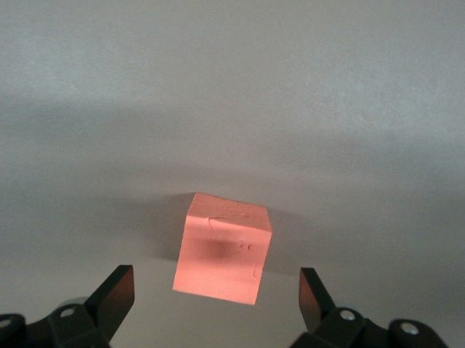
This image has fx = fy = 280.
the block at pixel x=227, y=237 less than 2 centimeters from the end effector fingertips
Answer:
nope
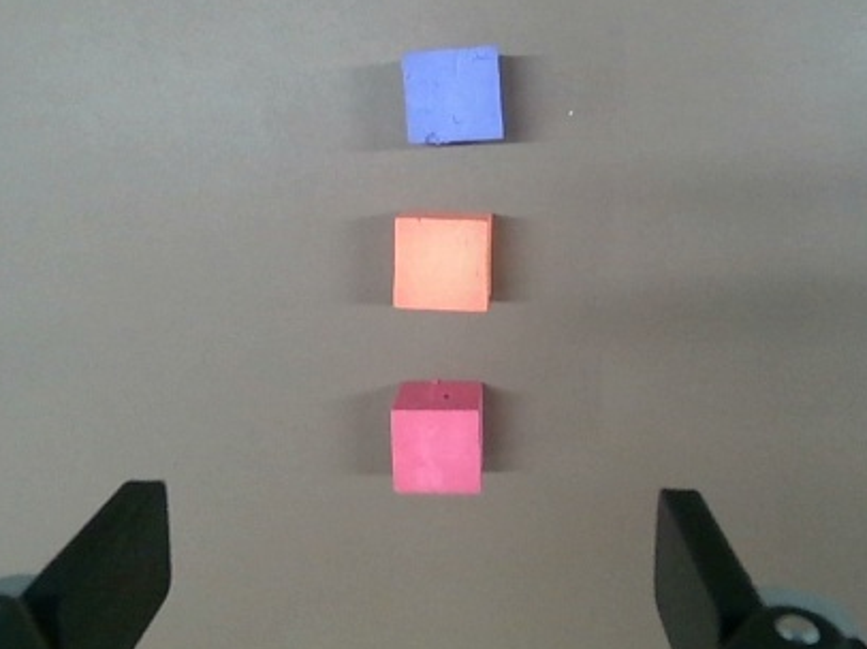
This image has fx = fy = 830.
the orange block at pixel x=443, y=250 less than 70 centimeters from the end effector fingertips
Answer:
yep
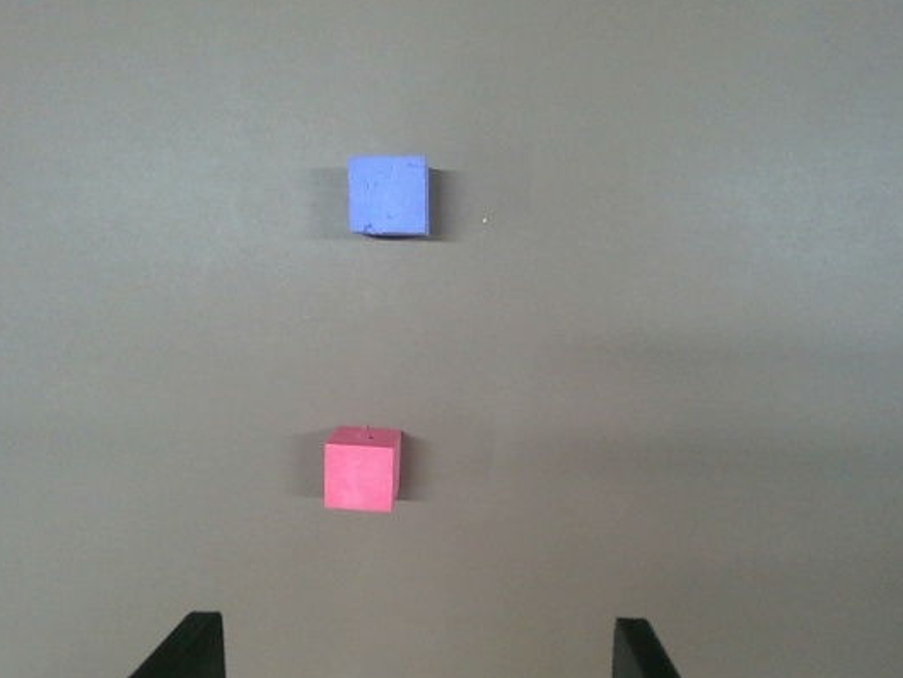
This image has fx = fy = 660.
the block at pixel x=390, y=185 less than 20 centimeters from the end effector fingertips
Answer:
nope
